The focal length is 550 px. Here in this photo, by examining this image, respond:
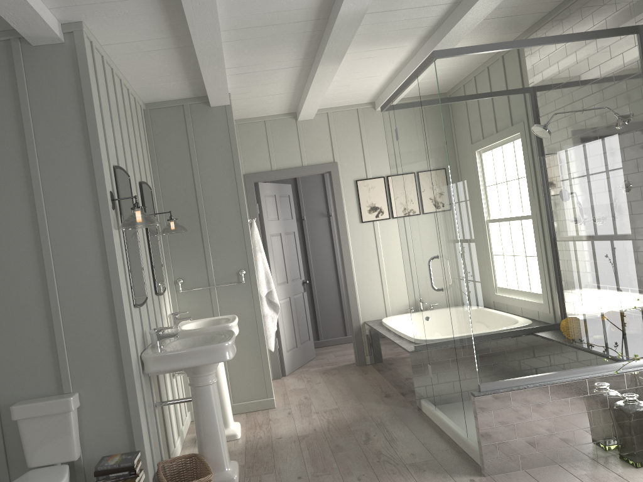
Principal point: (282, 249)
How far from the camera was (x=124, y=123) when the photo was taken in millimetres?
3838

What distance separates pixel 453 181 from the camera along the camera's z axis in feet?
10.1

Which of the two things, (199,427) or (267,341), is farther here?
(267,341)

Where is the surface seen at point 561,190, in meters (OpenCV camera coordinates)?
(1.56, -0.33, 3.11)

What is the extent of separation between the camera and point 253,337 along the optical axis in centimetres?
487

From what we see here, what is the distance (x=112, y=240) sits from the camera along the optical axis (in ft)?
9.98

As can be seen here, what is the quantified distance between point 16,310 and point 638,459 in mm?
3396

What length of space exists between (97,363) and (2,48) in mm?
1794

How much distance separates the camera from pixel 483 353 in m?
3.09

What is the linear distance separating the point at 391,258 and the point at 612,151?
3001 millimetres

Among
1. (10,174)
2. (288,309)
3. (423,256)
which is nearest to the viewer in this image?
(10,174)

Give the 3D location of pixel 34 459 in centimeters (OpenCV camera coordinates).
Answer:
(-131, 111, 293)

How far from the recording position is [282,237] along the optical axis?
6264 millimetres

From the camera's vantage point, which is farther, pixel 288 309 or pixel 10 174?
pixel 288 309

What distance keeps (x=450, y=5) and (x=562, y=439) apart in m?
2.70

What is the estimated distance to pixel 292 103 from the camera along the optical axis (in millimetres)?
5523

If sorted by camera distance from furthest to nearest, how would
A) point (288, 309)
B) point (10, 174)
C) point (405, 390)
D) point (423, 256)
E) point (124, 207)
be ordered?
point (288, 309) > point (405, 390) > point (423, 256) > point (124, 207) > point (10, 174)

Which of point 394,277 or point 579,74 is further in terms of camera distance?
point 394,277

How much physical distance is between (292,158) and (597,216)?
10.9 feet

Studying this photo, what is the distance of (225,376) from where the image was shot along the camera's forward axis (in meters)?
4.30

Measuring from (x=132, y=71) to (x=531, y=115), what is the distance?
2.64 metres

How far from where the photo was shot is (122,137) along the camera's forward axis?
3.68 meters

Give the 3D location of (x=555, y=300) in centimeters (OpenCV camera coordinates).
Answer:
(153, 28, 311)
